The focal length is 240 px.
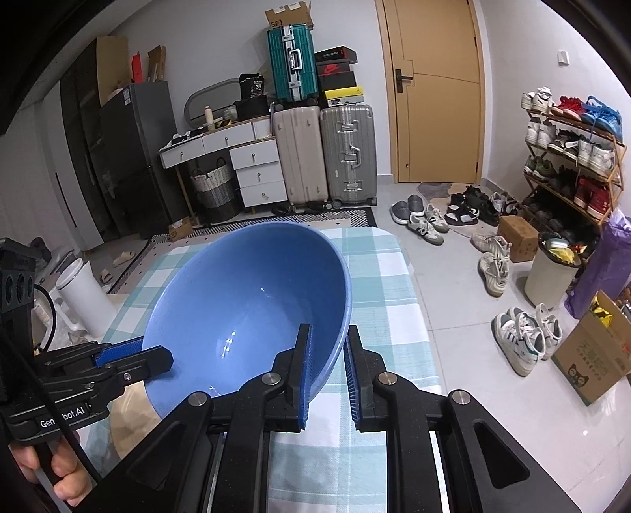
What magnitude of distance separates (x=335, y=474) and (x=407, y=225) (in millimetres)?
1580

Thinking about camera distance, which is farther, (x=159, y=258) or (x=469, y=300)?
(x=469, y=300)

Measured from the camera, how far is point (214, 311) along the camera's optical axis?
215 millimetres

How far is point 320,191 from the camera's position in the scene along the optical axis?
6.151 feet

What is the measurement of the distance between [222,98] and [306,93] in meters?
0.917

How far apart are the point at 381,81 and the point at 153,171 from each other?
2328 millimetres

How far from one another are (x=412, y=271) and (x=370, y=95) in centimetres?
181.6

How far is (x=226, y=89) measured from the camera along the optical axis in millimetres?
1618

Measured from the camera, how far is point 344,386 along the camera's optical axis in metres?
0.323

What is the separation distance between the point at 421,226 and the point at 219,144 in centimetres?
164.1

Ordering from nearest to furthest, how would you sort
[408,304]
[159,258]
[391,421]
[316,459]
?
1. [391,421]
2. [316,459]
3. [408,304]
4. [159,258]

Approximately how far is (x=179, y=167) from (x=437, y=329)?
2.402 metres

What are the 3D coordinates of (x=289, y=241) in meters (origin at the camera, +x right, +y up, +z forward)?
(-0.031, 0.025, 0.195)

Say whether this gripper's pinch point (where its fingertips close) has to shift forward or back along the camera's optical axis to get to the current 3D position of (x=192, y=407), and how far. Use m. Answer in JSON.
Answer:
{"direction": "back", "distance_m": 0.071}

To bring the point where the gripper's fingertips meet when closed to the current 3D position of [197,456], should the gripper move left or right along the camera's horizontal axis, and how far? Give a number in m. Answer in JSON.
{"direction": "left", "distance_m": 0.036}

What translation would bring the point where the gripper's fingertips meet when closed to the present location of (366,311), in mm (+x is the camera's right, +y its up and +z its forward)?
(70, -35, 300)

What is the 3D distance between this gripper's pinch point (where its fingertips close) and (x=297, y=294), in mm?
79

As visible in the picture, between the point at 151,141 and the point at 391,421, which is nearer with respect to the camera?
the point at 391,421

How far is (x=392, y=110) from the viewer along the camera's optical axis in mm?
1929

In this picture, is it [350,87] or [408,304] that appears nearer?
[408,304]

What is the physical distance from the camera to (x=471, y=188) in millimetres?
1767

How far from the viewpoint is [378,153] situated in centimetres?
223.7

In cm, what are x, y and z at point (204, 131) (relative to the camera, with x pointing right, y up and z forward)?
(-103.1, 117.9, 159.4)

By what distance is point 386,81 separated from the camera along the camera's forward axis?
68.42 inches

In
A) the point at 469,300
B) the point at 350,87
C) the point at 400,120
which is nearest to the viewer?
the point at 469,300

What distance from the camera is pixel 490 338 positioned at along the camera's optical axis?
85.1cm

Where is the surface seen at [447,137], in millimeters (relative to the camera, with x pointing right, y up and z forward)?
(1238, 1378, 1982)
